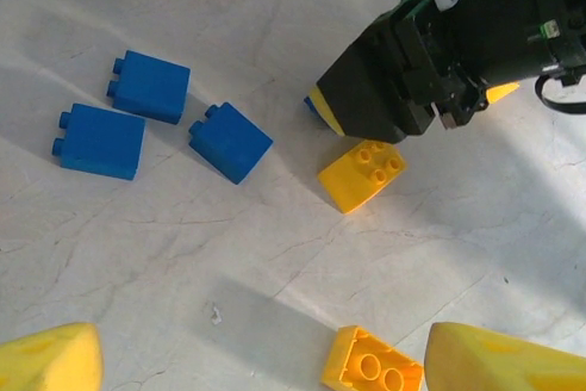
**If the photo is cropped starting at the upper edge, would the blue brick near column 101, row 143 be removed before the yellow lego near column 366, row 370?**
yes

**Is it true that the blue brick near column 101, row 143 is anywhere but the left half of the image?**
no

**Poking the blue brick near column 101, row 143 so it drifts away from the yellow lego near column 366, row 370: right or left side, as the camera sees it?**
right

